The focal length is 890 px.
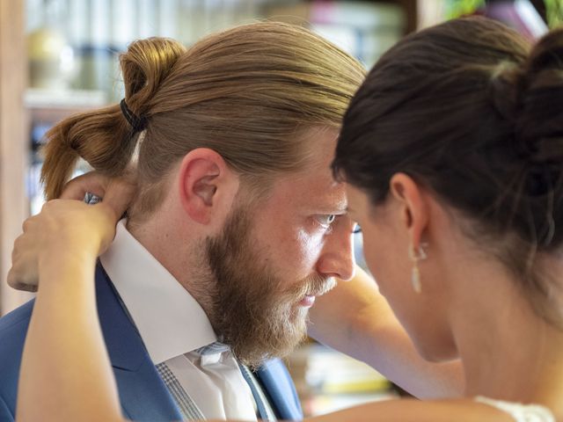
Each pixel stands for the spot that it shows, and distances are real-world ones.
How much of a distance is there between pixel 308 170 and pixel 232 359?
0.35 m

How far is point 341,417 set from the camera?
994 mm

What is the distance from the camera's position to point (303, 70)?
4.66 ft

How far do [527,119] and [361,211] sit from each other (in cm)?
23

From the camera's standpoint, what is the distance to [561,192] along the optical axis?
0.94m

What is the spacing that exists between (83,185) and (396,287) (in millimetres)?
650

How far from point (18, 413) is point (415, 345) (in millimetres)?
490

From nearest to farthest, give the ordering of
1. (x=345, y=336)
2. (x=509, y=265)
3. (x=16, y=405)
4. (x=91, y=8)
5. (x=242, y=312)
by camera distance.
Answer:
1. (x=509, y=265)
2. (x=16, y=405)
3. (x=242, y=312)
4. (x=345, y=336)
5. (x=91, y=8)

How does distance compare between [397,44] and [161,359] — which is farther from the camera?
[161,359]

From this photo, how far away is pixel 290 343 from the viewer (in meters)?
1.53

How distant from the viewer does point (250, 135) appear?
4.62ft

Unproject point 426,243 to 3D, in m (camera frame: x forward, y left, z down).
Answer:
(1.00, -0.16, 0.04)

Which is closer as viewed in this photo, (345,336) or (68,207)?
(68,207)

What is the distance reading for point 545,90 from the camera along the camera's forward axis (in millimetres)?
934

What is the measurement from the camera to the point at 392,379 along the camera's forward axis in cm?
172

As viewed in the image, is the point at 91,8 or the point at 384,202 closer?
the point at 384,202

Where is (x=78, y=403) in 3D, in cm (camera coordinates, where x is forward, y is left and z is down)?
(103, 24, 22)

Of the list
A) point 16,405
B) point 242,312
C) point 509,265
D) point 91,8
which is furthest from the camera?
point 91,8

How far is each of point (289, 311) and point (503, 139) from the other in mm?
660

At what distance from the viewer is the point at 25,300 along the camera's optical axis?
109 inches

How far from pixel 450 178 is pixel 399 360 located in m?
0.78

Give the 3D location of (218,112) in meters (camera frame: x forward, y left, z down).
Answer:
(1.41, 0.10, -0.16)

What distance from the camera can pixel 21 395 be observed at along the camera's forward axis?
41.6 inches
